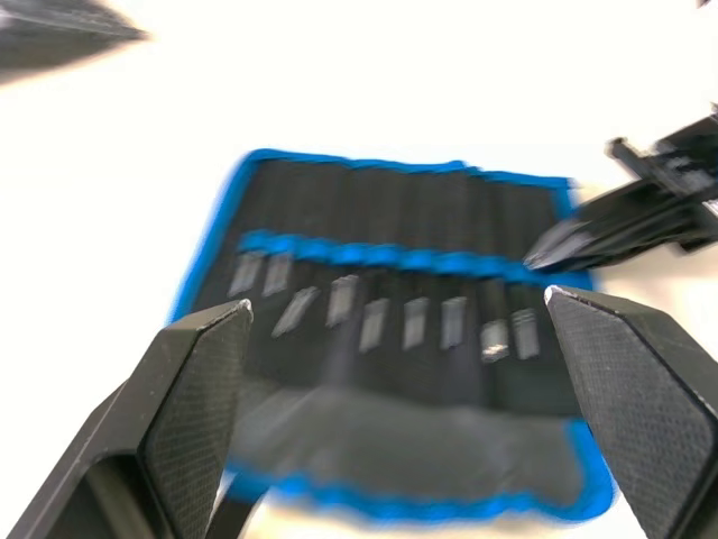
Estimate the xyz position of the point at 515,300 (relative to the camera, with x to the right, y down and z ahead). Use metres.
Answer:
(0.081, 0.016, 0.227)

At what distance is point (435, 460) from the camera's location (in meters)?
0.18

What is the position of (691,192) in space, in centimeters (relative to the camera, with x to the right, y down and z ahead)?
(14.6, -3.3, 19.2)

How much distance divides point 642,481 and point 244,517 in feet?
0.48

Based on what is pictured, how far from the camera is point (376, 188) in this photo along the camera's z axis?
277mm

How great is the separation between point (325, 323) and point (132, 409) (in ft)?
0.52

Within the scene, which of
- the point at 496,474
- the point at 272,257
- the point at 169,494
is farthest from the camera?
the point at 272,257

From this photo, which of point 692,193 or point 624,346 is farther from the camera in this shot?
point 692,193

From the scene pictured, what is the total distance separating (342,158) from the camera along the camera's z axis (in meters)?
0.29

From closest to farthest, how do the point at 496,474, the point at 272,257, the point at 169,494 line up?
the point at 169,494 → the point at 496,474 → the point at 272,257

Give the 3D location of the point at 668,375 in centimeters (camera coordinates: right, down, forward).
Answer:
(4.4, 1.5, 6.3)

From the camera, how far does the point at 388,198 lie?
27.1 centimetres

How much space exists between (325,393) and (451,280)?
3.49 inches

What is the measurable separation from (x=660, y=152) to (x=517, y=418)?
0.451 ft

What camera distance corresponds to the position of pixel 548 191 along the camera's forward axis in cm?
27.9

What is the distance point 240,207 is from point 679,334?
232mm

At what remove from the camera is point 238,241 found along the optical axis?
9.70 inches

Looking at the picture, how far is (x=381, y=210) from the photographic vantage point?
26.5 cm

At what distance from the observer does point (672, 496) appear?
0.06 meters

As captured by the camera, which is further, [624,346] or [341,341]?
[341,341]

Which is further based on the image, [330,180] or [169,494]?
[330,180]

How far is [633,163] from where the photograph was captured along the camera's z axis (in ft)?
0.69

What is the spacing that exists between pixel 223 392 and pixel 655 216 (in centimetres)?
21.3
